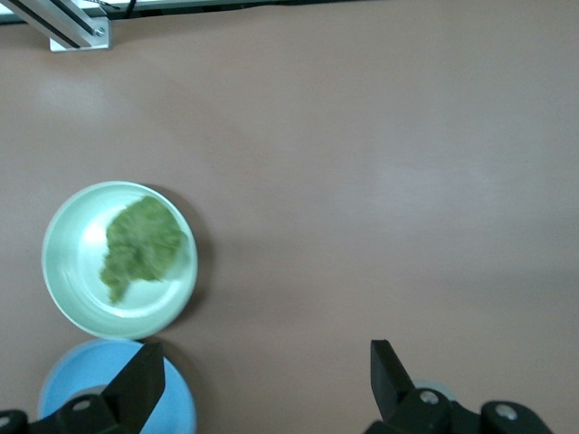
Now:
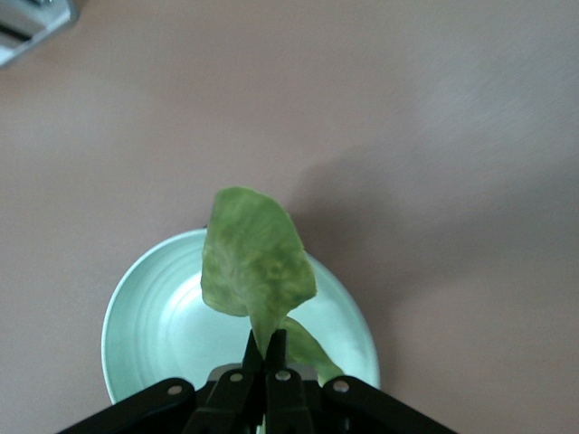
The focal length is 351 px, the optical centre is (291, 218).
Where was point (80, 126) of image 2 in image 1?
[87, 103]
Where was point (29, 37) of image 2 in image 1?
[78, 46]
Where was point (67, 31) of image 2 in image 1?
[102, 51]
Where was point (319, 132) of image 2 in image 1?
[213, 160]
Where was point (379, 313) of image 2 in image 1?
[209, 260]
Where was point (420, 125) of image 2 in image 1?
[260, 175]
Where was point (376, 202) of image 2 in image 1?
[228, 203]
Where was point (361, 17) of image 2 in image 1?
[252, 115]
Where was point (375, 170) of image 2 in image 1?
[233, 188]
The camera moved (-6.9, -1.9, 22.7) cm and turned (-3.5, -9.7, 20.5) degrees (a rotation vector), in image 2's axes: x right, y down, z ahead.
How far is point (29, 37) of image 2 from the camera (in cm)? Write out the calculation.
Same point in image 1: (78, 46)
Lens distortion: small
With the camera's turn undone = (78, 46) rotated by (3.5, 9.7, -20.5) degrees = (102, 107)
Parallax in x = 102 - 29 = 73 px
Pixels from centre = 102 - 291 = -189 px
Depth = (focal length * move right - pixels from centre * move ahead) / parallax = (351 * (-6.9) - (-189) * 22.7) / 73 = (-2421.9 - (-4290.3)) / 73 = 1868.4 / 73 = 25.6 cm
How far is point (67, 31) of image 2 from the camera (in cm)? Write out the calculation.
Same point in image 1: (102, 51)
Lens distortion: small
With the camera's turn undone = (102, 51) rotated by (3.5, 9.7, -20.5) degrees = (123, 103)
Parallax in y = 103 - 31 = 72 px
Pixels from centre = 103 - 218 = -115 px
Depth = (focal length * move down - pixels from centre * move ahead) / parallax = (351 * (-1.9) - (-115) * 22.7) / 72 = (-666.9 - (-2610.5)) / 72 = 1943.6 / 72 = 27.0 cm
